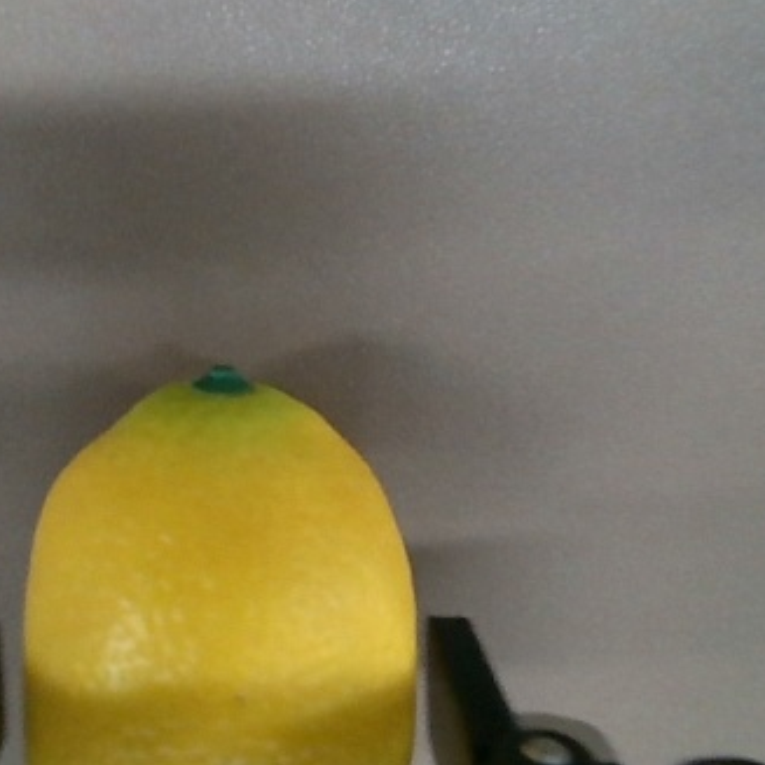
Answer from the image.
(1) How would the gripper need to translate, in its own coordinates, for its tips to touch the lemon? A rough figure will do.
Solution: right 0.00 metres, up 0.03 metres and back 0.05 metres
